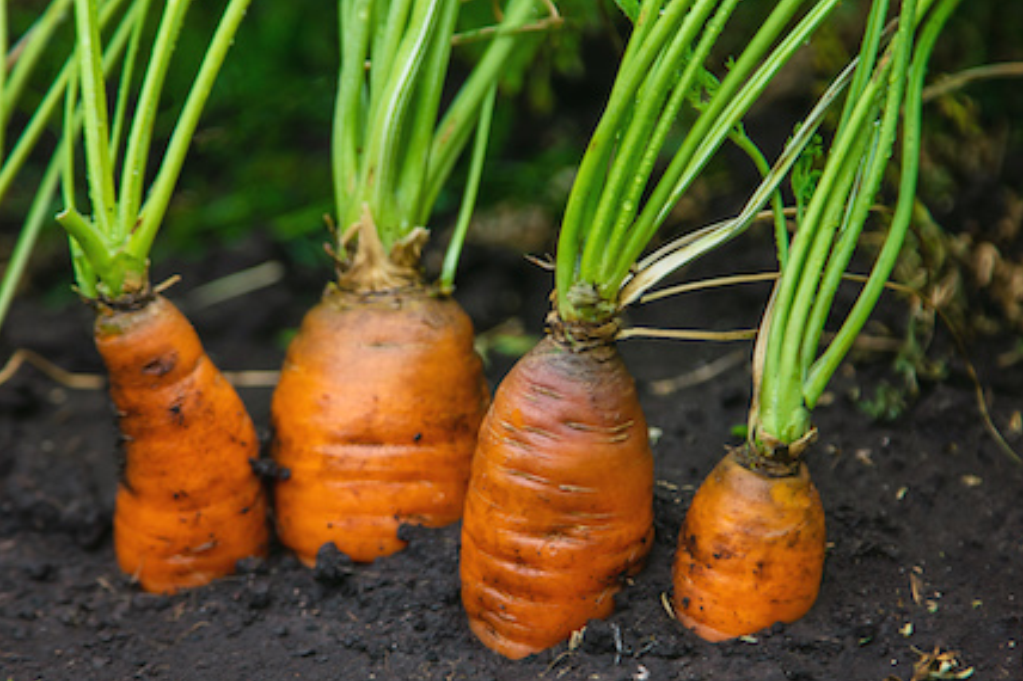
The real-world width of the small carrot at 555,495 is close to 1.4in.
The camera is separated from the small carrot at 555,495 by 15.2in.
